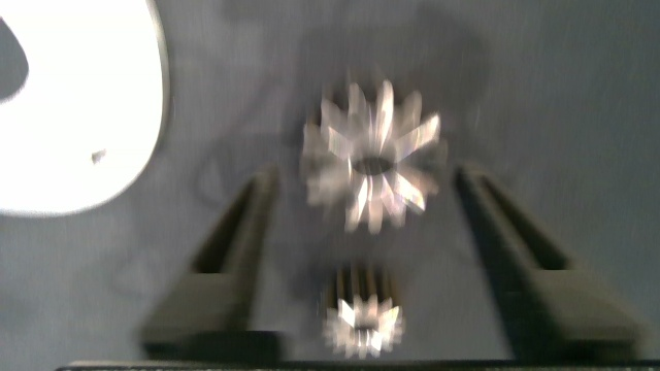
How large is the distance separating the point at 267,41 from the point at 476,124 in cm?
9.0

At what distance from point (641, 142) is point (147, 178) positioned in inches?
8.63

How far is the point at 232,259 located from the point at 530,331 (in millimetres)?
70

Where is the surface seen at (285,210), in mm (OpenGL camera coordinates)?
(-24, -12, -160)

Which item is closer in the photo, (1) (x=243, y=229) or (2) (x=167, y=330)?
(2) (x=167, y=330)

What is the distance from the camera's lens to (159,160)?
0.476 feet

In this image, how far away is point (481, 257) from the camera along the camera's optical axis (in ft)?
0.322

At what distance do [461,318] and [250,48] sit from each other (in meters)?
0.190

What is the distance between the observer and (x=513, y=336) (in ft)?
0.267

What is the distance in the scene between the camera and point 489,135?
5.59 inches

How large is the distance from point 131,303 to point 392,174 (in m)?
0.166

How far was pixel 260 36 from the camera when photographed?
4.76 inches

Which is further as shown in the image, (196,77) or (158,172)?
(158,172)

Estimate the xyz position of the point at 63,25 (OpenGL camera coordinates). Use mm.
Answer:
(-90, 54, -111)

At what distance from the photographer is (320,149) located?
0.137 m

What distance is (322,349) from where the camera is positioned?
0.217 meters

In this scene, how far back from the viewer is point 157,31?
114 millimetres

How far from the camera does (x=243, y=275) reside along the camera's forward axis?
7.7cm

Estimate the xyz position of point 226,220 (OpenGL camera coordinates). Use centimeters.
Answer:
(-2.9, -0.9, -9.1)

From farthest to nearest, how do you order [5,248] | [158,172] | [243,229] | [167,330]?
[5,248] > [158,172] > [243,229] > [167,330]

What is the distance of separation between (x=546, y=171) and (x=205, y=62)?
15.3cm

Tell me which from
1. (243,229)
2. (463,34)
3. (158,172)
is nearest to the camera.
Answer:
(243,229)

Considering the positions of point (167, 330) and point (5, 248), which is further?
point (5, 248)
